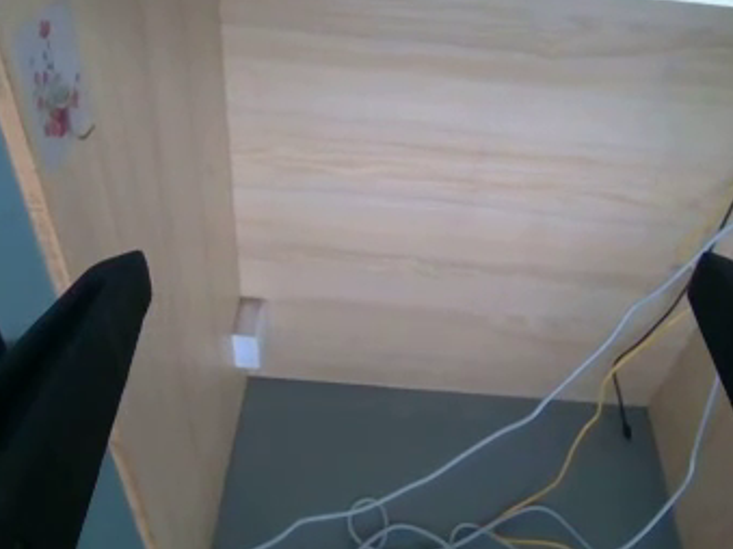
For this image, determine the depth of the point at x=604, y=530. [inches] Approx. 44.6 inches
Of the point at x=641, y=176 and the point at x=401, y=418, is the latter farther from the camera? Yes
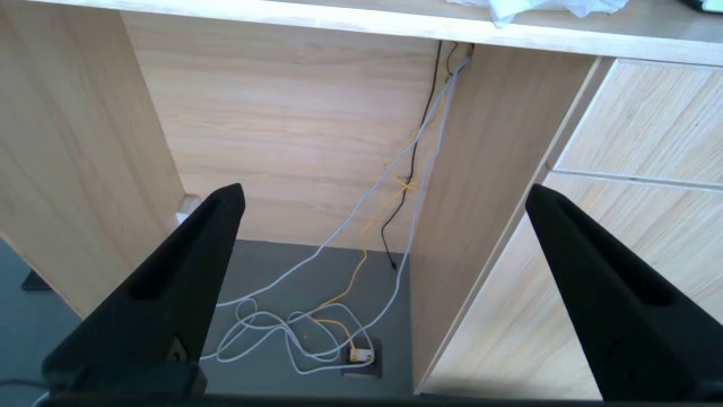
For this image, determine the depth of the point at x=219, y=378. [inches] Approx. 40.9 inches
Of the point at x=163, y=85 and the point at x=658, y=188, is the latter farther from the camera? No
